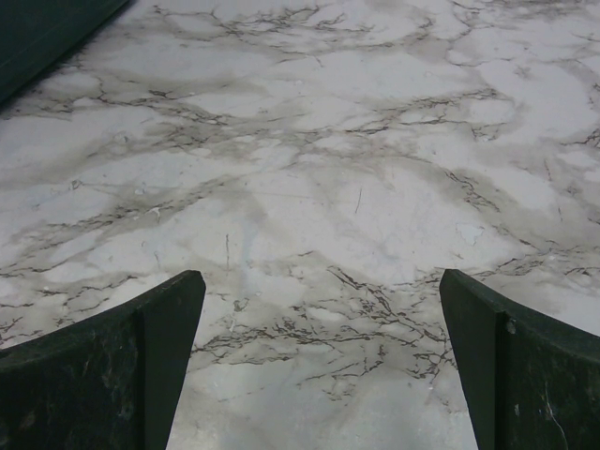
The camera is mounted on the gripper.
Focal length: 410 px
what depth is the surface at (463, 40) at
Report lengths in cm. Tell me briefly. The estimated depth of the surface at (463, 40) from the camera is 33.8 centimeters.
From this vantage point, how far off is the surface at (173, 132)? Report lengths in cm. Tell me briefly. In camera coordinates, the surface at (173, 132) has a depth of 28.7 centimeters.
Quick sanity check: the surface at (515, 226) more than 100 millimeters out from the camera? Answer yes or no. Yes
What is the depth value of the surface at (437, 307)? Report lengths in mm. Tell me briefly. From the lens, the surface at (437, 307) is about 208 millimeters away.
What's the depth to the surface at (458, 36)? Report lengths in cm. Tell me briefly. The depth of the surface at (458, 36) is 34.2 centimeters.
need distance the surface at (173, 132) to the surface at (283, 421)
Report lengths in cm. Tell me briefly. A string stretched from the surface at (173, 132) to the surface at (283, 421) would measure 20.0 centimeters.
